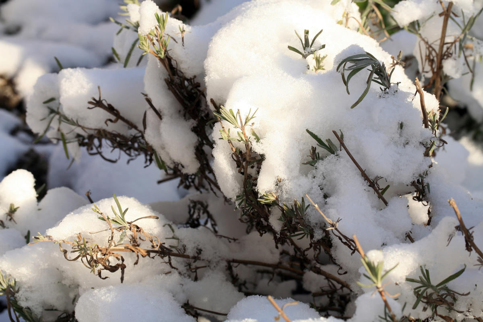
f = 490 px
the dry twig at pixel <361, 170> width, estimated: 0.3 cm.
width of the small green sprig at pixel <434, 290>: 3.8 cm.
